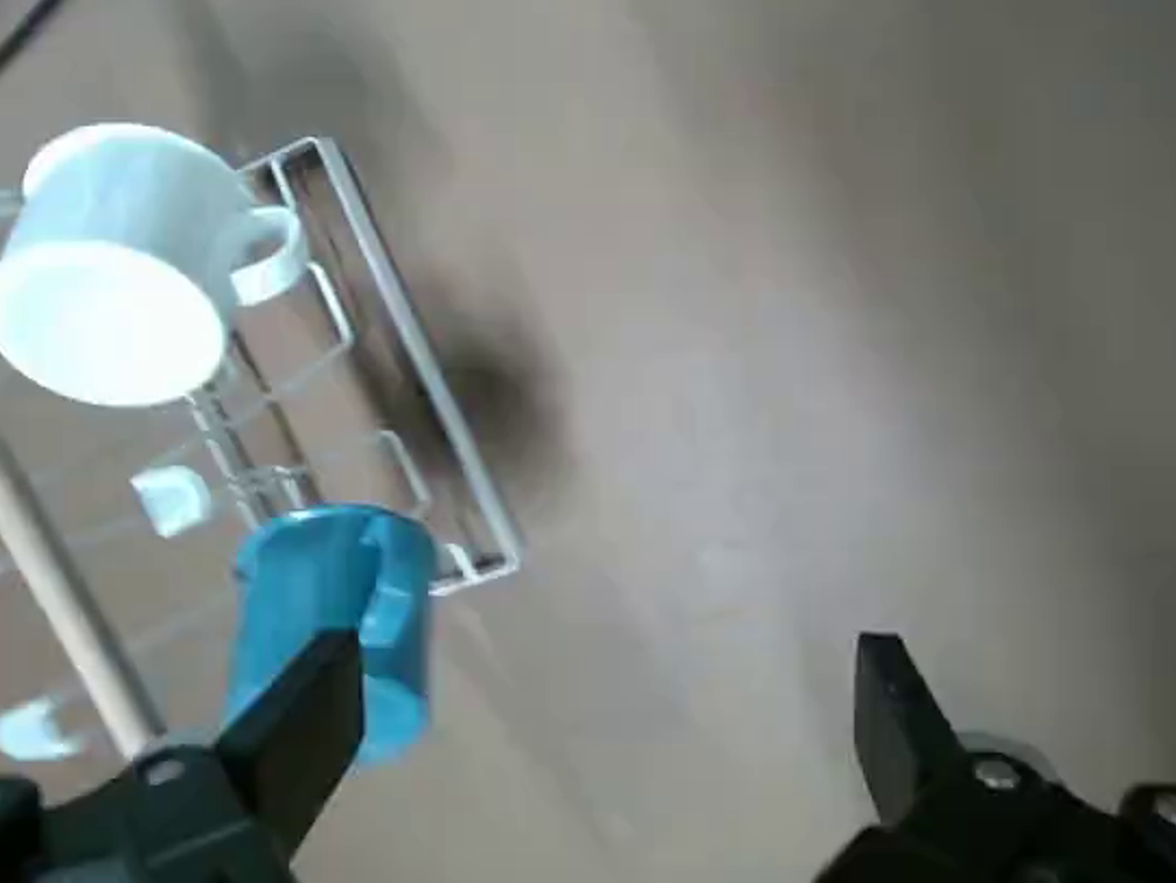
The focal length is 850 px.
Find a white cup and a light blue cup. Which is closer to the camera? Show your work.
White cup: pixel (120, 279), depth ≈ 25.5 cm
Light blue cup: pixel (318, 568), depth ≈ 28.9 cm
Depths: 25.5 < 28.9
Closer to the camera: white cup
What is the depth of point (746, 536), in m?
0.410
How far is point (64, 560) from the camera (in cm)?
24.8
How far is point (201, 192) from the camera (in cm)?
28.4
